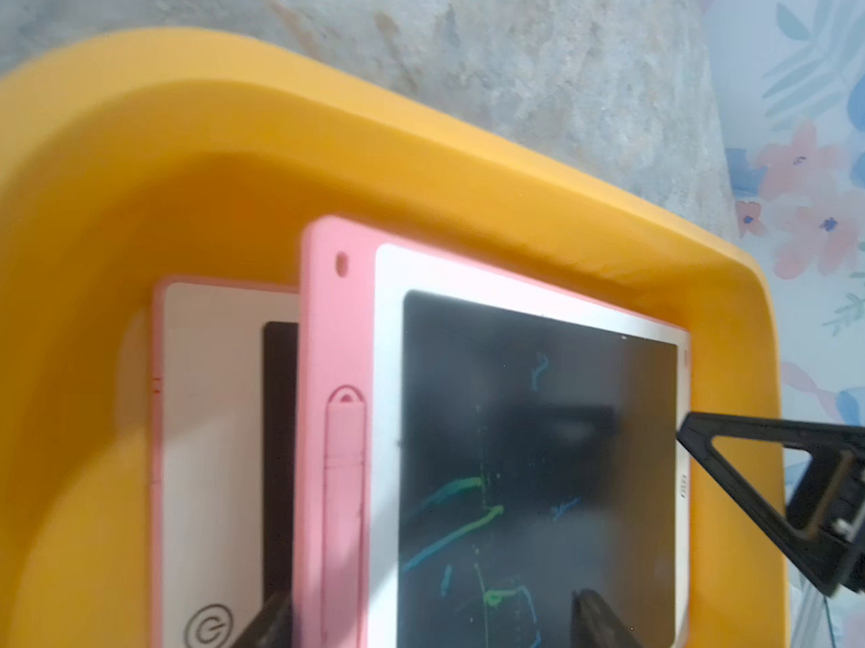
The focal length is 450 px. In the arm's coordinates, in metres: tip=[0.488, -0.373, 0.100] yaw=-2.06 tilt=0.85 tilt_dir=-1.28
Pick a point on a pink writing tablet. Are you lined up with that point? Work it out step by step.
Pink writing tablet: at (539, 466)
Where the gripper would land if lowered straight down: (403, 589)
Offset right in the image ~ 0.058 m
Offset up in the image ~ 0.021 m
Image right, in the arm's axes = (cos(yaw), sin(yaw)) = (cos(-2.06), sin(-2.06)) = (-0.470, -0.883)
Image up, in the arm's axes = (-sin(yaw), cos(yaw)) = (0.883, -0.470)
Move = offset right * image right + offset up * image up = 0.058 * (-0.470, -0.883) + 0.021 * (0.883, -0.470) = (-0.009, -0.061) m
Goal = tip + move = (0.488, -0.373) + (-0.009, -0.061) = (0.479, -0.434) m
Distance to move = sqrt((-0.009)**2 + (-0.061)**2) = 0.062 m
Lined up (within 0.02 m)? 0.062 >= 0.02, so no
